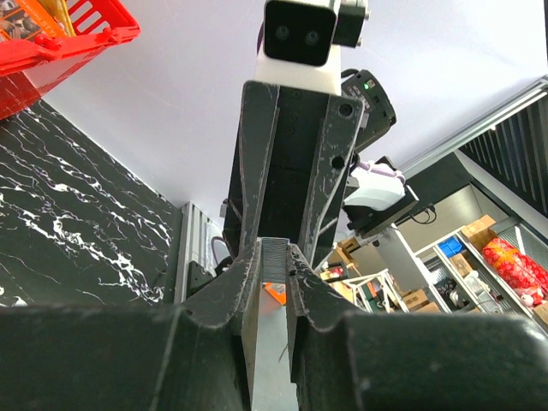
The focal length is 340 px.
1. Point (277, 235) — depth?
228 mm
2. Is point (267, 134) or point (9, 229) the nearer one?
Point (267, 134)
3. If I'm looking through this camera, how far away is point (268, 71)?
218 mm
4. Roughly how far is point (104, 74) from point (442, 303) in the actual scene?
3771 mm
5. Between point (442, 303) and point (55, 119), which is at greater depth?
Point (442, 303)
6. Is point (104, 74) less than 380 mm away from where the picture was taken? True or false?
False
